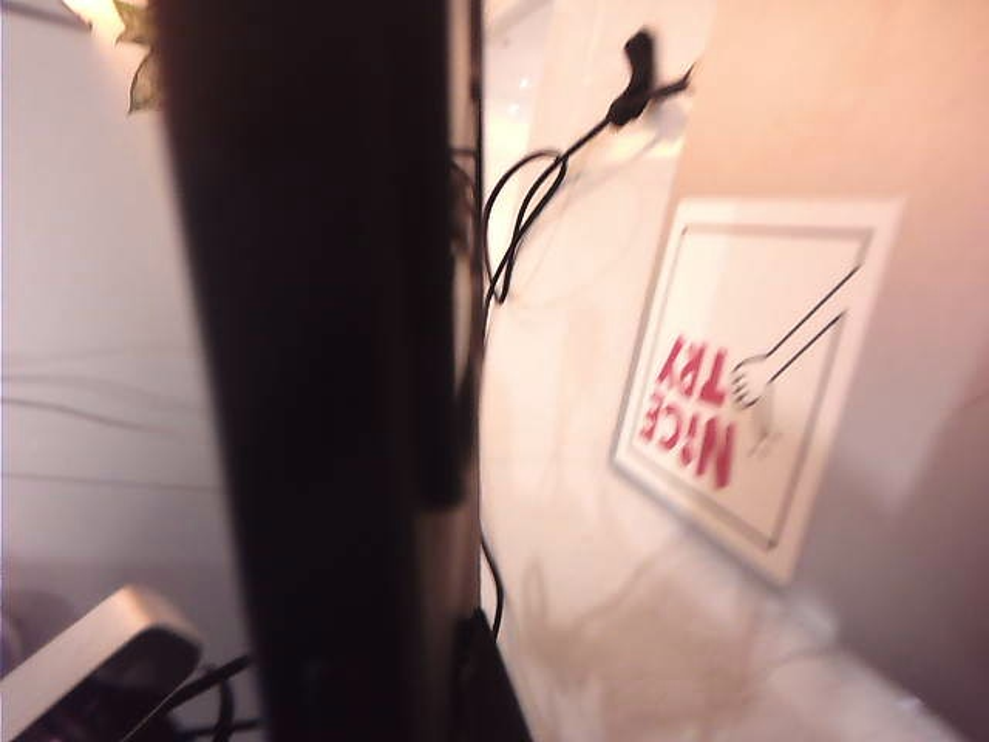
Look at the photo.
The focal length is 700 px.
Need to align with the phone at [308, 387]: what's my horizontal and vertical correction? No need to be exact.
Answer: Needs 1 cm to the left and 5 cm up to point at the phone at [308, 387].
